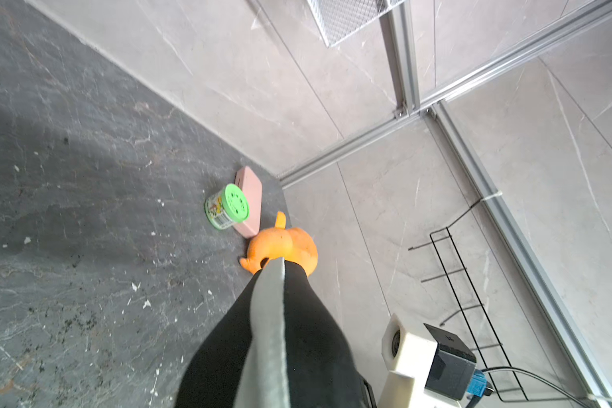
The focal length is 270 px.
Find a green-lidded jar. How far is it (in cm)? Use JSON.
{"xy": [225, 204], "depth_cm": 46.2}
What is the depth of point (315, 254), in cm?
63.1
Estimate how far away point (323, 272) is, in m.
0.796
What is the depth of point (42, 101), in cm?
30.6
